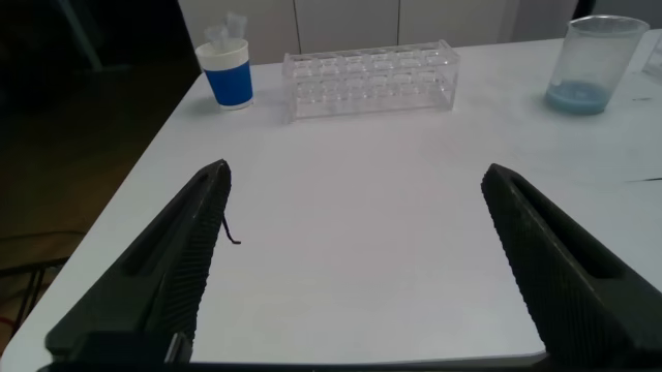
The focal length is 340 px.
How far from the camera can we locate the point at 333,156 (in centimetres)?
41.3

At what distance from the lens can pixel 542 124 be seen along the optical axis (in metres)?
0.428

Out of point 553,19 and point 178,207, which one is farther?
point 553,19

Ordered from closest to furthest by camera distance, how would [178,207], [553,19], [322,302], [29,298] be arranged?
[178,207], [322,302], [29,298], [553,19]

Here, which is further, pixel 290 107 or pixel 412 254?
pixel 290 107

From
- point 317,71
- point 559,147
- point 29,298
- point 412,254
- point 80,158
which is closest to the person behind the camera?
point 412,254

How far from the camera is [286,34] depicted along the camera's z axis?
1.308m

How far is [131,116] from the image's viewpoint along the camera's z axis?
2304 millimetres

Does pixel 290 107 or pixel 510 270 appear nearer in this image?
pixel 510 270

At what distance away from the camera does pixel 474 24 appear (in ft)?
3.659

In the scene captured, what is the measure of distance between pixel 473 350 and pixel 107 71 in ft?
12.006

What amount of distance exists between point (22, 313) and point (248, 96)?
1033 mm

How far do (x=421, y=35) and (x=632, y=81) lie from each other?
89.2 cm

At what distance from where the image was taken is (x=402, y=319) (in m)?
0.250

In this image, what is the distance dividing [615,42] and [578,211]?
0.217 meters

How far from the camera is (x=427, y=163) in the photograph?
1.267 feet

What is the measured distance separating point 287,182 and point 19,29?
346.0 cm

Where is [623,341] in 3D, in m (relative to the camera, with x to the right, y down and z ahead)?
(0.054, 0.029, 0.060)

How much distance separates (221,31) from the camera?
481 millimetres

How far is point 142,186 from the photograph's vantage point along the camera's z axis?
15.78 inches

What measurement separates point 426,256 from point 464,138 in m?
0.196

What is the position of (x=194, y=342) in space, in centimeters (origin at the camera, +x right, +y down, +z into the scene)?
(-9.8, 11.9, 25.0)

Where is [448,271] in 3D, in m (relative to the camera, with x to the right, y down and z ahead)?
(0.103, 0.072, 0.277)
